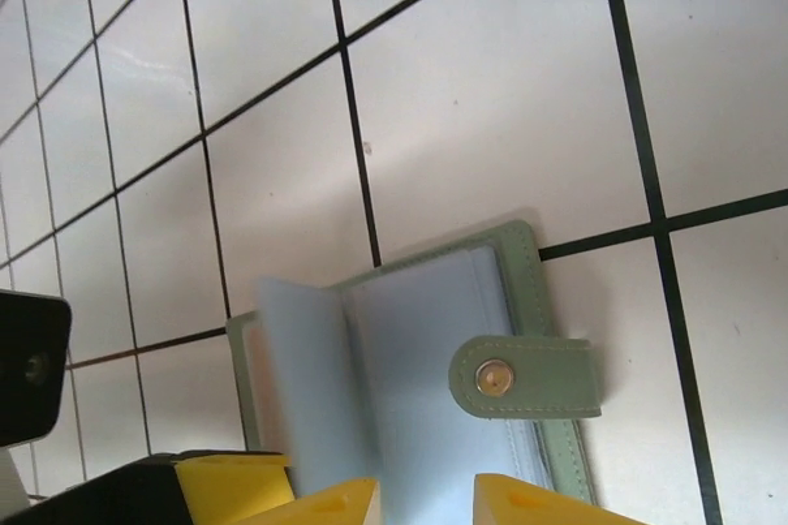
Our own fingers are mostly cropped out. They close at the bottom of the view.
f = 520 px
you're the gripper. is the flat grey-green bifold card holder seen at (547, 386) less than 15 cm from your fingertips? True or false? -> True.
